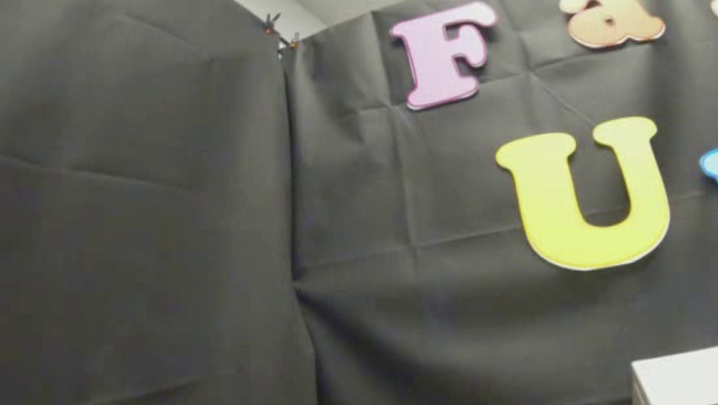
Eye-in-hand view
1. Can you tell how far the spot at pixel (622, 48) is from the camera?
82.0 centimetres
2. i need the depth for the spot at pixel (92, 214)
56.5 centimetres
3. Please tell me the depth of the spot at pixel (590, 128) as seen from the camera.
79.8 centimetres
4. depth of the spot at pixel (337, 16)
282.1 centimetres
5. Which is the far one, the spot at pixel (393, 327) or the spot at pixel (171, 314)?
the spot at pixel (393, 327)
